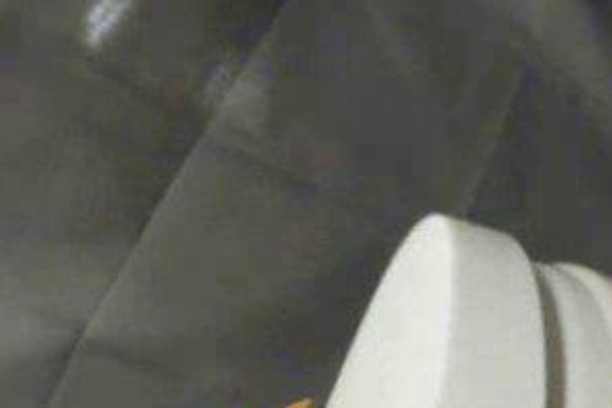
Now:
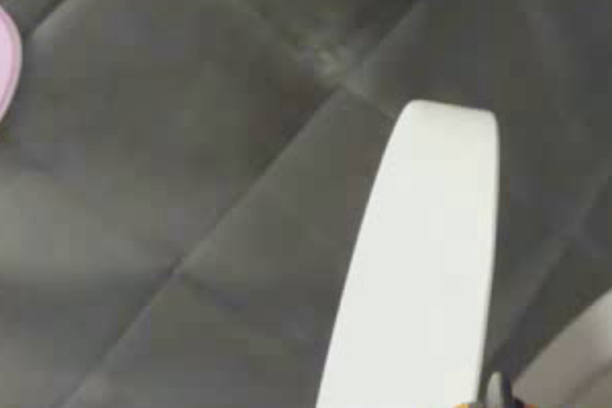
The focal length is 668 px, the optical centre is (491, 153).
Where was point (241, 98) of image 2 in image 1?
[106, 162]
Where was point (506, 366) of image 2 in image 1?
hidden
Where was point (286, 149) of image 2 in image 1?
[158, 205]
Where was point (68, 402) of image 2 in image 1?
out of view
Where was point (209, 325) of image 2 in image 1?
[124, 387]
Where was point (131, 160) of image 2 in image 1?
[18, 239]
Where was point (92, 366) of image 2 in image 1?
out of view
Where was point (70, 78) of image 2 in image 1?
out of view
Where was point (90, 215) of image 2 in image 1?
out of view
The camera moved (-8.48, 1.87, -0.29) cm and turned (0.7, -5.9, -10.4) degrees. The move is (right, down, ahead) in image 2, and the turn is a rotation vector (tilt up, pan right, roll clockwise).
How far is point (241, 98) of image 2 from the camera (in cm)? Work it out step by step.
In image 1: (106, 162)
Lens distortion: too large to triangulate
Estimated depth ≈ 75.3 cm
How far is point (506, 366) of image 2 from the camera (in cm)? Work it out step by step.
In image 1: hidden, so can't triangulate
Estimated depth ≈ 74.0 cm
